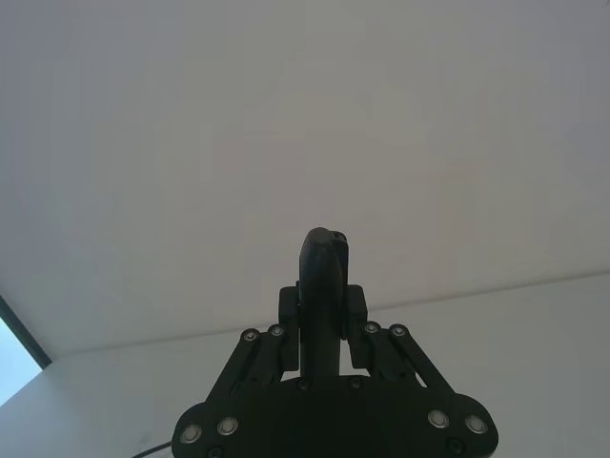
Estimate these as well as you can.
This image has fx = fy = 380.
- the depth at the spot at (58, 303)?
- 27 in
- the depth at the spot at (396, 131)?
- 17 in
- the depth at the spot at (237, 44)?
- 17 in
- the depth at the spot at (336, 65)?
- 16 in
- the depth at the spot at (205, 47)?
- 17 in
